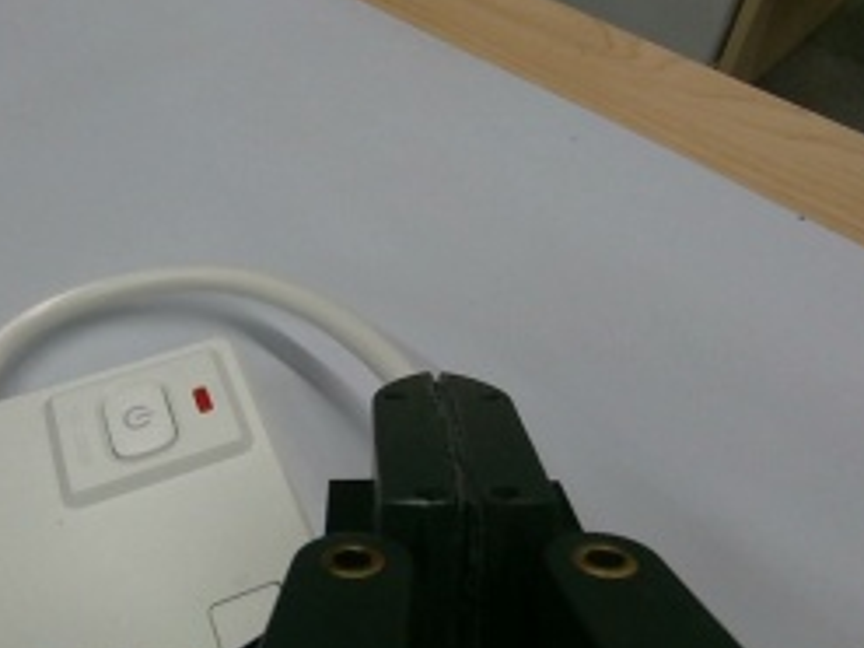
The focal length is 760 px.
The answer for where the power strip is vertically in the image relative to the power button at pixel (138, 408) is down.
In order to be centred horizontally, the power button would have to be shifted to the right.
